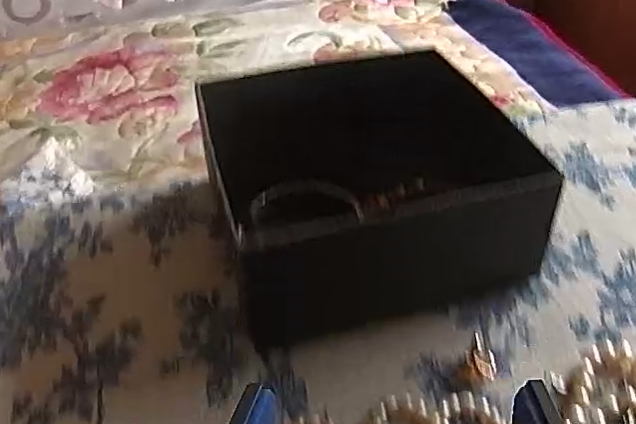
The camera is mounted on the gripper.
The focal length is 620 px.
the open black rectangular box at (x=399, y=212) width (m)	0.144
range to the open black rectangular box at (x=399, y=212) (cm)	20.8
